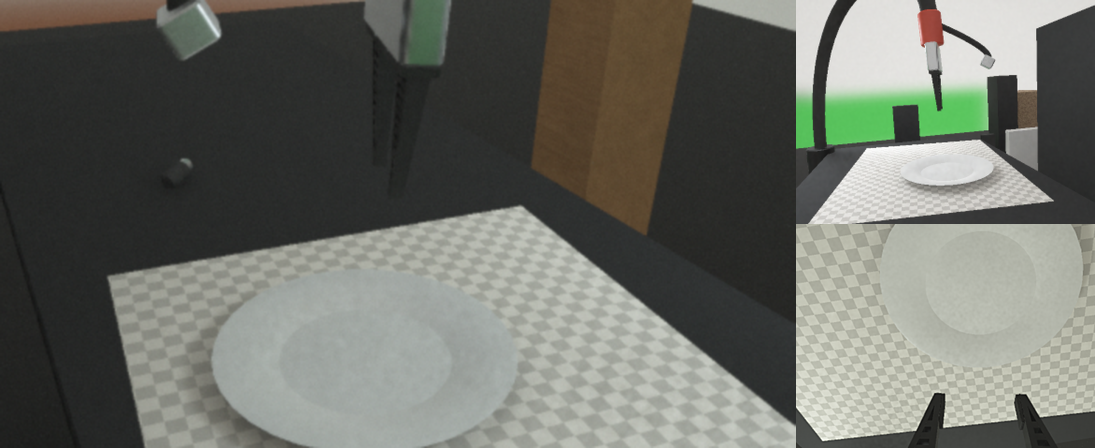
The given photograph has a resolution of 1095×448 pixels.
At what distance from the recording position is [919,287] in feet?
0.850

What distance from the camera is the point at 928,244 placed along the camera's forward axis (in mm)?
229

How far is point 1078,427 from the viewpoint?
393mm

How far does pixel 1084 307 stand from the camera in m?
0.262

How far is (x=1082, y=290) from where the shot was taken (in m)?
0.250

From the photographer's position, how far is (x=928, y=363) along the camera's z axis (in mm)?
331

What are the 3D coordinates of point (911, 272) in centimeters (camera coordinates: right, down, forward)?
(-3.7, -7.0, 24.6)

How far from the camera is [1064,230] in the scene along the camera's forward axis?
203 mm

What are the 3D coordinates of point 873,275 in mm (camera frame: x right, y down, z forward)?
(-81, -70, 262)

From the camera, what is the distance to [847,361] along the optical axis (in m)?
0.340

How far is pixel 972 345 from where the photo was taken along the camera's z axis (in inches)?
11.67
